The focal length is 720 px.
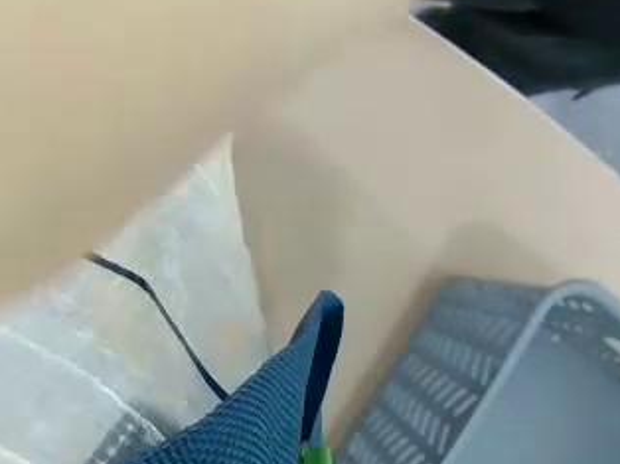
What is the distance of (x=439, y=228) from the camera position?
0.410m

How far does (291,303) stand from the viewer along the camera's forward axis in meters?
0.395

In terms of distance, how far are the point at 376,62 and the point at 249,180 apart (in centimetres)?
10.1

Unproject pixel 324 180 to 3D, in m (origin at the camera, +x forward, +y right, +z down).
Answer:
(0.401, 0.009, -0.029)

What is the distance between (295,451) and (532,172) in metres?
0.333

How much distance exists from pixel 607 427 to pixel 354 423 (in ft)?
0.539

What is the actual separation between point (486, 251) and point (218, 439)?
332mm

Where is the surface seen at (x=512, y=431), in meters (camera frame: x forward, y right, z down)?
(0.403, 0.122, 0.113)

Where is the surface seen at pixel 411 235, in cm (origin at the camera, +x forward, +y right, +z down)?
(40.7, 5.8, 0.1)

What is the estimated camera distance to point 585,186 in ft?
1.387

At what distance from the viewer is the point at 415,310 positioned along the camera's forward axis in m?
0.406

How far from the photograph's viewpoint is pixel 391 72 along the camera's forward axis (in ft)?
1.345

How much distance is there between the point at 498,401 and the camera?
1.316 feet

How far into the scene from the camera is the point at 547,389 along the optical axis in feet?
1.334

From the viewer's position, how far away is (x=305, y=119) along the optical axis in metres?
0.402

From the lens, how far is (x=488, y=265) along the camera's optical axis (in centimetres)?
41.3
